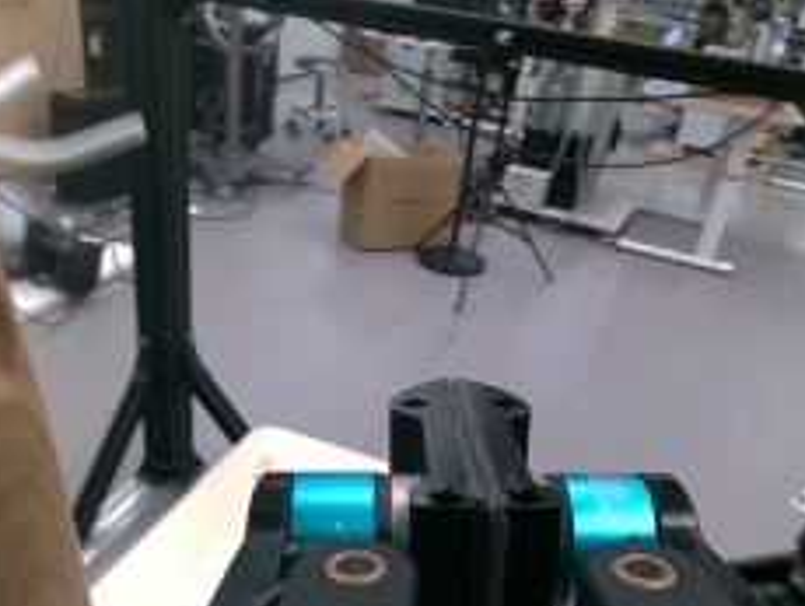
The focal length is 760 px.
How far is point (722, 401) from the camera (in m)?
2.300
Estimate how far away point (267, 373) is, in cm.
214.4
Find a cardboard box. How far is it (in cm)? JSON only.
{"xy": [400, 190], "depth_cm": 295.7}
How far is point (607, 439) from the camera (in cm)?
204.4
